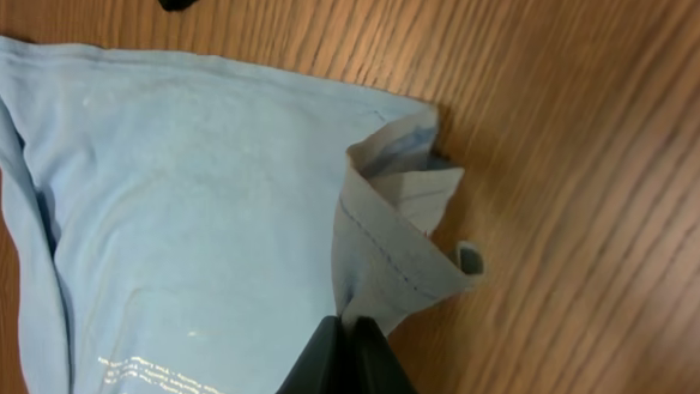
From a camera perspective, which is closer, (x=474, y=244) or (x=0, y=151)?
(x=474, y=244)

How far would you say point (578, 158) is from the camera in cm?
19.0

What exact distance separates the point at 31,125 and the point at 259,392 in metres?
0.26

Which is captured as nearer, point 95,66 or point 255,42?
point 255,42

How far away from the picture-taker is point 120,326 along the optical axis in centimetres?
30.8

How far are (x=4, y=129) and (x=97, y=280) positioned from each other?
132mm

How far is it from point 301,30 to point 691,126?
19.2cm

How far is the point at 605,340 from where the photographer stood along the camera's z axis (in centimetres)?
20.7

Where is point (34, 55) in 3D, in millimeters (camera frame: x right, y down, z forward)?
(-219, -98, 265)

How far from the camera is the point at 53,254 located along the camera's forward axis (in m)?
0.31

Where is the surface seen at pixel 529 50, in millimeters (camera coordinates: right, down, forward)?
(85, -69, 184)

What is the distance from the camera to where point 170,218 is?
0.27 metres

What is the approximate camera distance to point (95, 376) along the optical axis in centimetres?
33.5

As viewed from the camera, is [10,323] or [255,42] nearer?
[255,42]

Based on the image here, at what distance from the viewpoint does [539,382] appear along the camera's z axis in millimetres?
223

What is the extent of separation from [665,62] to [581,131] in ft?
0.14

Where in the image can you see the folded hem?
[393,256]

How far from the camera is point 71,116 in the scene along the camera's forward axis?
0.27 m
